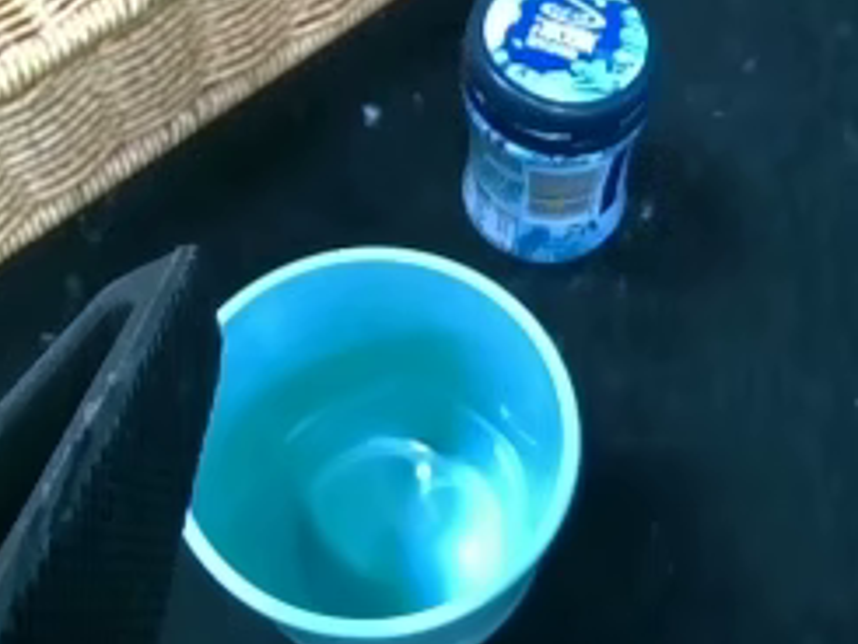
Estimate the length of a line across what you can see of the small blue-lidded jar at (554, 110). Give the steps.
Actual size ≈ 4.5 cm
Opposite edges: (467, 110), (646, 110)
Apparent size = 646 − 467 = 179 px
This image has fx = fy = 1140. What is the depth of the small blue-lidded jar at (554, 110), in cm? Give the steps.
Distance from the camera = focal length × actual size / apparent size = 1140 × 4.5 / 179 = 28.7 cm
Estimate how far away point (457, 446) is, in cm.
29.8
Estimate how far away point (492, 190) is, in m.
0.32
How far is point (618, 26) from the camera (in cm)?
28.0
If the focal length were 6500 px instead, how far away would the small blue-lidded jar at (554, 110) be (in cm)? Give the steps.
Distance from the camera = focal length × actual size / apparent size = 6500 × 4.5 / 179 = 163.4 cm
